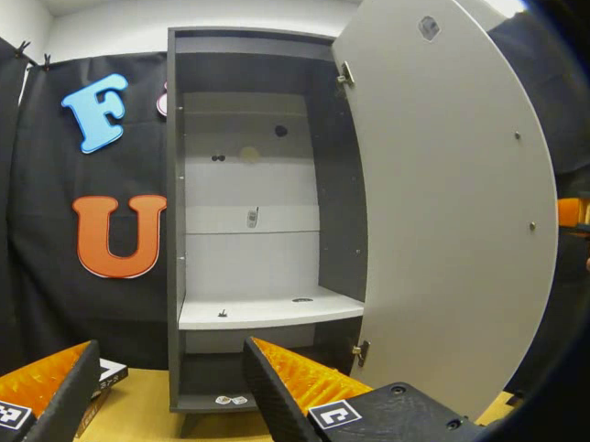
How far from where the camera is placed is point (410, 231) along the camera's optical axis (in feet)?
1.38

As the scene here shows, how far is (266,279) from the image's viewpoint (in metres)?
0.71

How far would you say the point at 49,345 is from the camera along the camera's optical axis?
23.68 inches

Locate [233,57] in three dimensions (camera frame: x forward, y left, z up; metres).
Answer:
(0.495, 0.091, 0.369)

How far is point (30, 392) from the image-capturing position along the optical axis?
5.7 centimetres

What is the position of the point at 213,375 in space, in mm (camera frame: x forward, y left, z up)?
(525, 137, -371)

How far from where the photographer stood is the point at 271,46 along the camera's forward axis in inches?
19.75

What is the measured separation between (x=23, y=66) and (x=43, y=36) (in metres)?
0.64

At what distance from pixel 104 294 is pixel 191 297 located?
326 mm

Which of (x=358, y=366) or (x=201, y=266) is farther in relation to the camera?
(x=201, y=266)

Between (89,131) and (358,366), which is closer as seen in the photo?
(358,366)

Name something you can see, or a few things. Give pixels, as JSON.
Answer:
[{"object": "cabinet door", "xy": [447, 195]}]

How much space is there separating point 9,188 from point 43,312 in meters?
0.48

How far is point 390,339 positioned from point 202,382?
0.37m

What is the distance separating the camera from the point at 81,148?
746 millimetres

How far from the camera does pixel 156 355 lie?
71.6 cm

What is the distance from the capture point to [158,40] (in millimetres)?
1030

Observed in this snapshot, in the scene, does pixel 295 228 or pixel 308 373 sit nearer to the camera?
pixel 308 373
